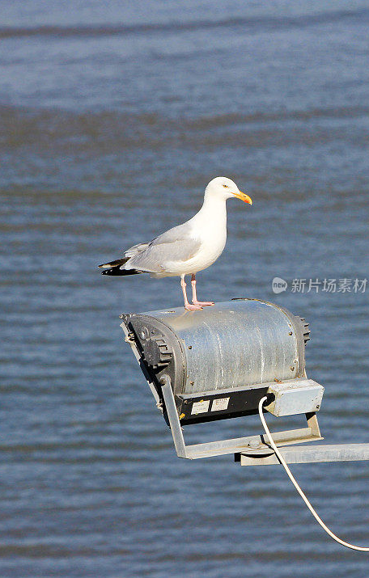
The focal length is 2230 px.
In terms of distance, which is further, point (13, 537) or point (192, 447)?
point (13, 537)

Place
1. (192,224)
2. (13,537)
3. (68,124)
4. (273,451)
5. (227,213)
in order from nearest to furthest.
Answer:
1. (273,451)
2. (192,224)
3. (13,537)
4. (227,213)
5. (68,124)

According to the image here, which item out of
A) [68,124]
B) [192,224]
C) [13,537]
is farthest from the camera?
[68,124]

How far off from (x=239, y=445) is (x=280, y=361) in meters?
0.82

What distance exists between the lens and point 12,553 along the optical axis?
30.3 metres

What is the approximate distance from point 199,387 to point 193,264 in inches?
84.3

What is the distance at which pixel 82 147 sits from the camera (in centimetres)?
4881

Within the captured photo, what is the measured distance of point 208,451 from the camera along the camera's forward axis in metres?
13.7

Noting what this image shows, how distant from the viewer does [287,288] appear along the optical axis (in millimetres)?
36465

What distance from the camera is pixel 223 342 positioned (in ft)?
46.9

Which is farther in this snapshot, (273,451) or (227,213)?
(227,213)

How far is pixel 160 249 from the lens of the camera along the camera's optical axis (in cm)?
1614

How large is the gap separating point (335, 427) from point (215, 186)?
16322mm

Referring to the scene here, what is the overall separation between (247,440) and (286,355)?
31.4 inches

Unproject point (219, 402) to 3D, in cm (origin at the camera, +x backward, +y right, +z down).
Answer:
(-1424, 23, 73)

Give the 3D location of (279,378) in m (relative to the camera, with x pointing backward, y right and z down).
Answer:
(-14.76, 0.63, 0.60)

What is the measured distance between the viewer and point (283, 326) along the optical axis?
14.8m

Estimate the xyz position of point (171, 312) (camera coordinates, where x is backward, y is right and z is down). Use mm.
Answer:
(-15126, -91, 159)

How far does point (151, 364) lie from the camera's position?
46.3 ft

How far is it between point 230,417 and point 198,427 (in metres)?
17.0

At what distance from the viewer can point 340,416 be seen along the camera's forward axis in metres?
32.2

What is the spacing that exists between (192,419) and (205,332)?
0.57 metres
